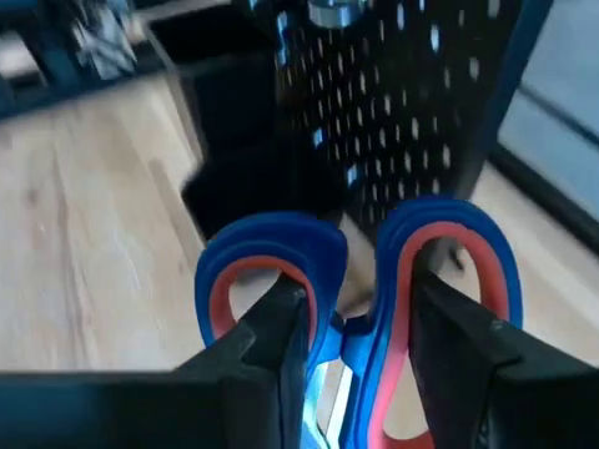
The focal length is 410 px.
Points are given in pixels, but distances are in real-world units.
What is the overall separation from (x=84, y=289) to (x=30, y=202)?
138 millimetres

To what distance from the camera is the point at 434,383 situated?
3.18 inches

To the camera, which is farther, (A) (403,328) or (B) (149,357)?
(B) (149,357)

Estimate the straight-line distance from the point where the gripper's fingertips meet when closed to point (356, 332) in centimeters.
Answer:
1.2

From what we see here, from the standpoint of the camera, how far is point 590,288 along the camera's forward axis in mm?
325

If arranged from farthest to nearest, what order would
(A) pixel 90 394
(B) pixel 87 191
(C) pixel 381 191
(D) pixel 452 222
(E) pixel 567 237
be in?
(B) pixel 87 191, (E) pixel 567 237, (C) pixel 381 191, (D) pixel 452 222, (A) pixel 90 394

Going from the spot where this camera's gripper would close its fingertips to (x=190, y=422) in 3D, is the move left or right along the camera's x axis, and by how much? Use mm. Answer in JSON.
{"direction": "left", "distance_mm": 25}

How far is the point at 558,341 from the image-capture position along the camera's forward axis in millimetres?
301

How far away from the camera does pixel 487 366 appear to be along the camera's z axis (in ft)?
0.196

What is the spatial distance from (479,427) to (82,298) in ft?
1.186

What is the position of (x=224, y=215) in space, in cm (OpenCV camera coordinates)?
(-6.3, -0.8, 34.2)

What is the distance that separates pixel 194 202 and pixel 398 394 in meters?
0.221

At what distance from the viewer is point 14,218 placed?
0.413m

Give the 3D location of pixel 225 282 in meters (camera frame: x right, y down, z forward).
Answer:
(-0.019, 0.015, 0.104)

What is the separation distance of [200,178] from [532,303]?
29.4 centimetres

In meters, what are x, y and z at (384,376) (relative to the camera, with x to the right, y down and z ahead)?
(0.022, 0.038, 0.100)

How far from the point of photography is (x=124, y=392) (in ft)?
0.115

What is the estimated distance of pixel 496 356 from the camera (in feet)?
0.198

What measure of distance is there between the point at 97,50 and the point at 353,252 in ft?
1.396

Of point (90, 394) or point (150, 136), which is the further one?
point (150, 136)

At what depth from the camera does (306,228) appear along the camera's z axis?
0.102 m

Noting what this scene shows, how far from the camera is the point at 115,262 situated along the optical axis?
0.373 metres

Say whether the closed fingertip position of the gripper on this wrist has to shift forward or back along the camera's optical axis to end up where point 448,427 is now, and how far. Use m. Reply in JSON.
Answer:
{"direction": "back", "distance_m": 0.034}

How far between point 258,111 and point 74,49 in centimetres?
30.8

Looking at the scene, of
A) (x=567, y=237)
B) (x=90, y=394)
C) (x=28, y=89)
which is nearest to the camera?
(x=90, y=394)

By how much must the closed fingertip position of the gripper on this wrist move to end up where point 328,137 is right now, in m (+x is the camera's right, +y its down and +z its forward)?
(0.010, -0.091, 0.231)

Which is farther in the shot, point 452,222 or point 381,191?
point 381,191
